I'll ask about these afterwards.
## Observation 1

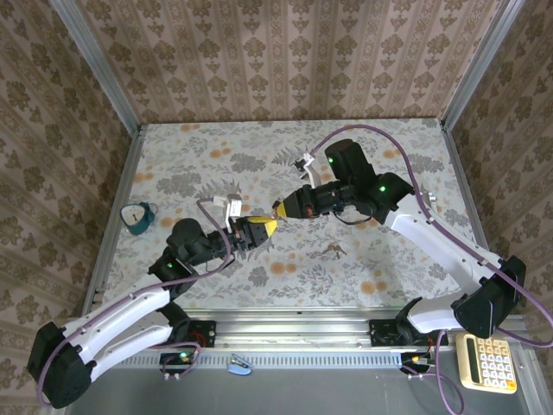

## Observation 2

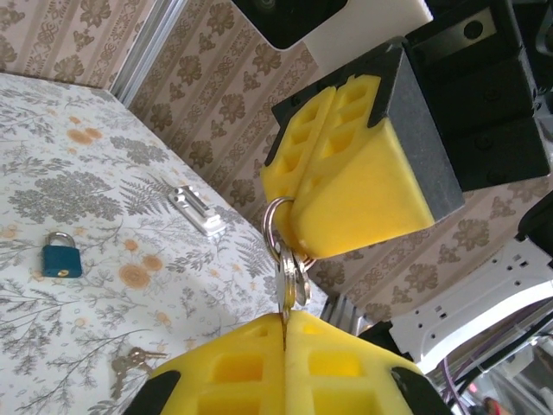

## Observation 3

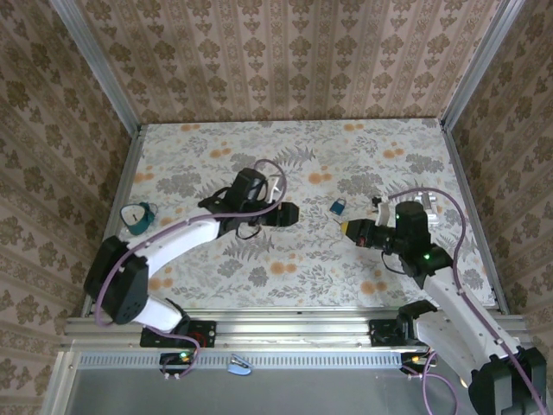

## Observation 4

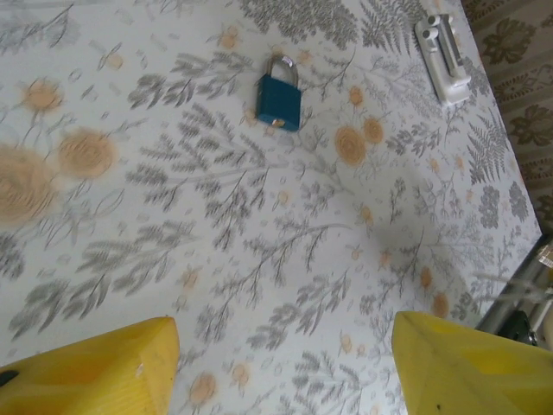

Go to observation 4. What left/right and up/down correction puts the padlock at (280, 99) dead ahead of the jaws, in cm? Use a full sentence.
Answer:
Pointing the fingers straight at the padlock at (280, 99) calls for a shift of 0.2 cm left and 3.3 cm up.
